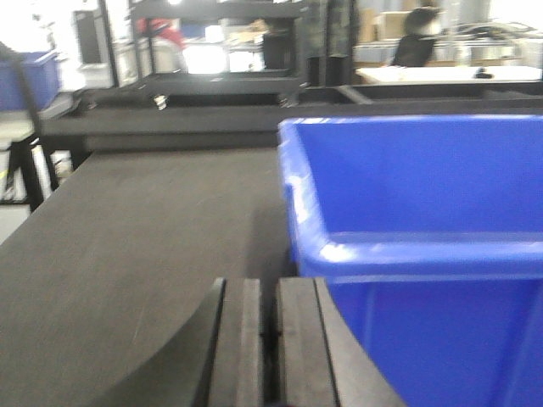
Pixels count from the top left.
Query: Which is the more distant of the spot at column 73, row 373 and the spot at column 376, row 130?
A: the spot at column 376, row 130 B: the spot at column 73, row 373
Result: A: the spot at column 376, row 130
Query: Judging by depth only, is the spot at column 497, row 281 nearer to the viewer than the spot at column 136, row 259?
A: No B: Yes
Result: B: Yes
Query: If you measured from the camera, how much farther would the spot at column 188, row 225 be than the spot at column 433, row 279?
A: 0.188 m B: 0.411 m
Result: B: 0.411 m
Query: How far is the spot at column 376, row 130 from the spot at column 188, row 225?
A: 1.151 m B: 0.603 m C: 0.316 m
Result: C: 0.316 m
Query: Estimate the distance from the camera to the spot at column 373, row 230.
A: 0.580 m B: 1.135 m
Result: A: 0.580 m
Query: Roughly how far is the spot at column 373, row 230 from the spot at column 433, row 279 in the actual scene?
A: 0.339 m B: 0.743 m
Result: A: 0.339 m
